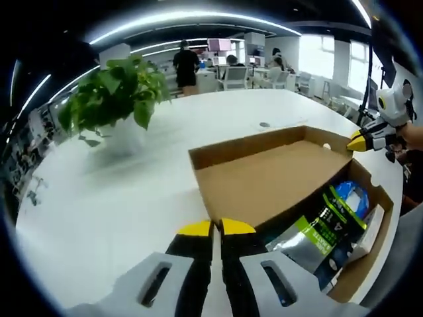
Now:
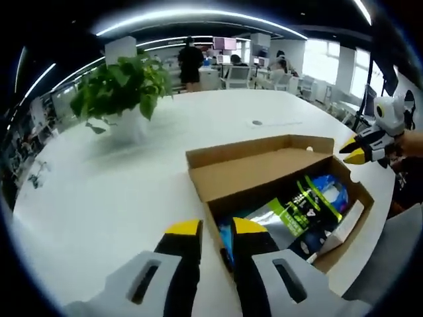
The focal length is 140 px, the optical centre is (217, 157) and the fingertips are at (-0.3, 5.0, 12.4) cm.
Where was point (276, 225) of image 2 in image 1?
[303, 245]
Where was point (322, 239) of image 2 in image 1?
[349, 252]
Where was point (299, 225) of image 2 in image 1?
[327, 242]
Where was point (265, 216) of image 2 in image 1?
[294, 237]
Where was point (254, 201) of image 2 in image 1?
[281, 224]
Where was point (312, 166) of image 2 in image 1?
[335, 174]
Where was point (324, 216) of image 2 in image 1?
[350, 227]
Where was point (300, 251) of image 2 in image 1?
[328, 269]
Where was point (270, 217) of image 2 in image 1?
[298, 237]
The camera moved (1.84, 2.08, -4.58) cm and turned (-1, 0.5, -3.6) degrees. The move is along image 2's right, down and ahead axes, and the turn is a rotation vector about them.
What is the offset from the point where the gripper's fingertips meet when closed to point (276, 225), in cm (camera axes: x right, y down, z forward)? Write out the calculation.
Match in image 1: (303, 245)
Lens distortion: too large to triangulate
Depth by eye ≈ 17.9 cm
Right of the camera ≈ 8.9 cm
Down from the camera ≈ 10.2 cm
Offset = (right, down, depth) − fingertips = (8.9, 10.2, 17.9) − (-0.3, 5.0, 12.4) = (9.2, 5.2, 5.5) cm
Would the fingertips close on that exact spot? no
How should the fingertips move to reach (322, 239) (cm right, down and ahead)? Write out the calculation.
Match in image 1: (349, 252)
Lens distortion: too large to triangulate
Depth by eye ≈ 14.4 cm
Right of the camera ≈ 16.6 cm
Down from the camera ≈ 12.8 cm
Offset = (right, down, depth) − fingertips = (16.6, 12.8, 14.4) − (-0.3, 5.0, 12.4) = (16.9, 7.8, 2.0) cm
Would the fingertips close on that exact spot? no
